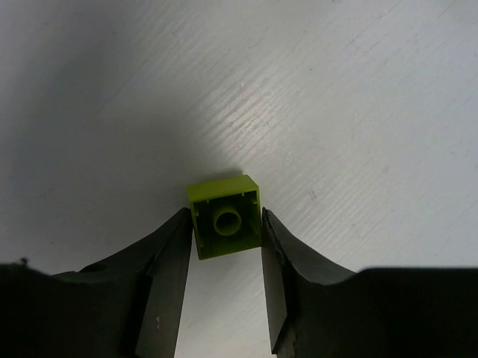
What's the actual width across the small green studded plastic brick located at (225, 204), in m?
0.032 metres or so.

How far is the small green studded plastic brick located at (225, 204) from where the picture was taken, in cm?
Around 13.8 centimetres.

